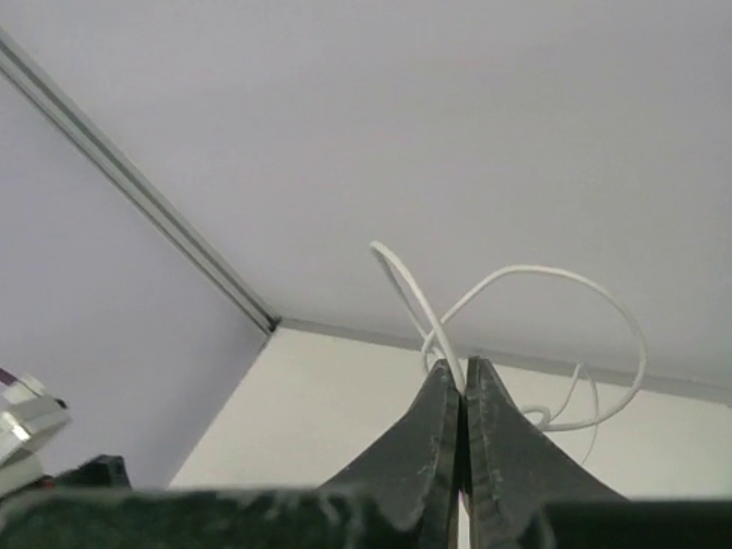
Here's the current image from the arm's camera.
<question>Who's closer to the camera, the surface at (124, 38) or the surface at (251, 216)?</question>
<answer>The surface at (124, 38)</answer>
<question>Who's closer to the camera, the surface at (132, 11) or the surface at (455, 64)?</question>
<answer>The surface at (455, 64)</answer>
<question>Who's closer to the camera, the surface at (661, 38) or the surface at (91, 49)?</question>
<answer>The surface at (661, 38)</answer>
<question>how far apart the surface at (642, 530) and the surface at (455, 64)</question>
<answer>~19.8 inches</answer>
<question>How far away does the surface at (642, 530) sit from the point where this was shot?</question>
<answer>~1.2 inches</answer>
